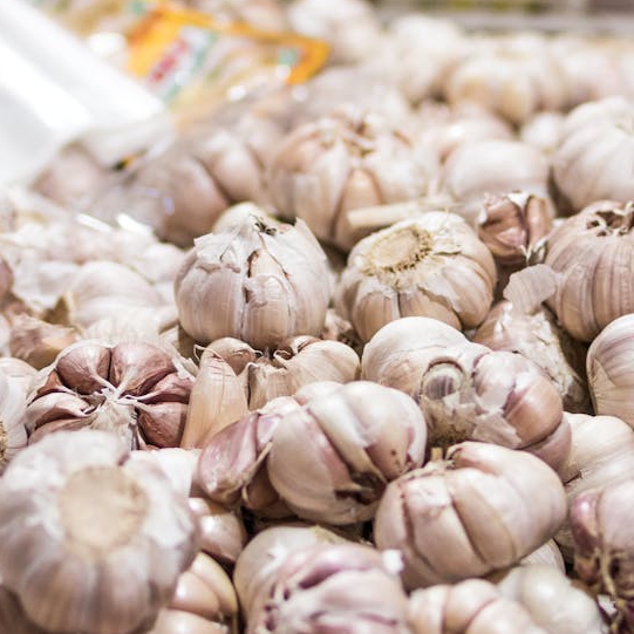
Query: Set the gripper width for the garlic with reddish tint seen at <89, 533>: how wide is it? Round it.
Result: 5 cm
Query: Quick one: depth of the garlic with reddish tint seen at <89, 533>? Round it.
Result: 42 cm
